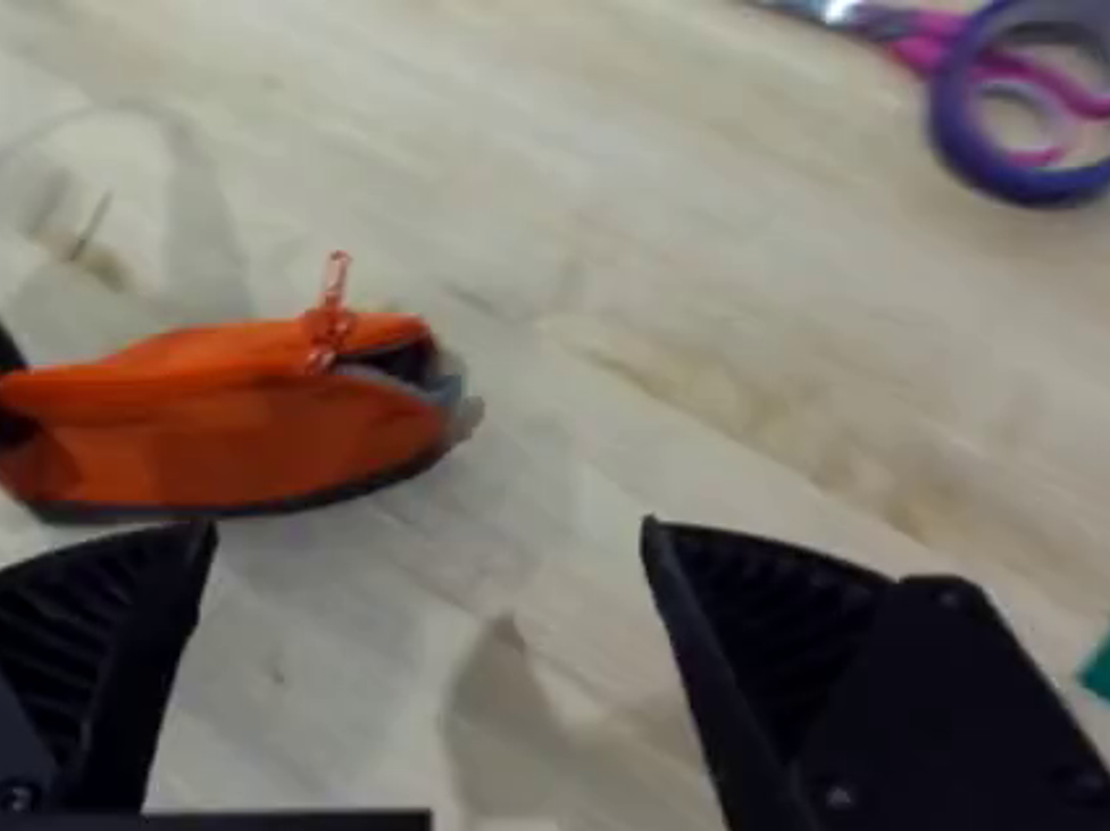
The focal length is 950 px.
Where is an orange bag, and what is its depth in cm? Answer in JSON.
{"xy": [243, 418], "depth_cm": 41.0}
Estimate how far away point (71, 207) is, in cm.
54.4
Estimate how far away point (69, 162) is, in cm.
55.1
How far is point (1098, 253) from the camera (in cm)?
43.1
